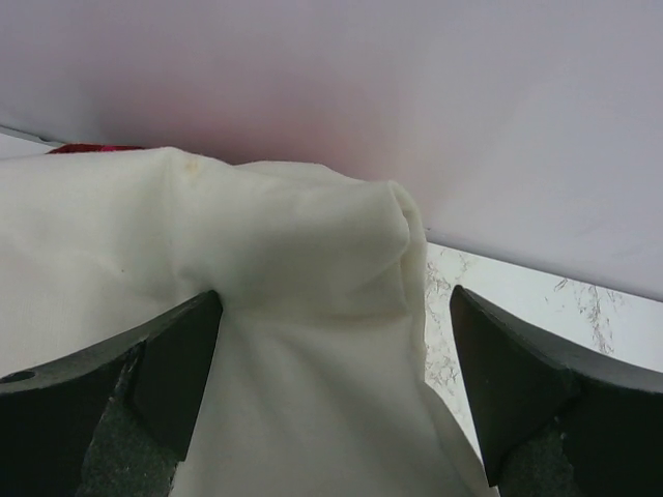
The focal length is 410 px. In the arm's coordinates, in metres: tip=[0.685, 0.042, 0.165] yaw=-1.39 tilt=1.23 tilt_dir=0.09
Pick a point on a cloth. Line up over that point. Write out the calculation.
Cloth: at (318, 406)
Going straight down, the gripper lands at: (332, 301)
Offset right in the image ≈ -0.004 m
Offset up in the image ≈ -0.037 m
Image right, in the arm's axes = (cos(yaw), sin(yaw)) = (cos(-1.39), sin(-1.39)) = (0.180, -0.984)
Image up, in the arm's axes = (-sin(yaw), cos(yaw)) = (0.984, 0.180)
Move = offset right × image right + offset up × image up = -0.004 × (0.180, -0.984) + (-0.037) × (0.984, 0.180) = (-0.037, -0.003) m
Target = tip + move = (0.685, 0.042) + (-0.037, -0.003) = (0.648, 0.039) m
Distance to move = √((-0.037)² + (-0.003)²) = 0.037 m
Already lined up (within 0.02 m)? 0.037 ≥ 0.02, so no
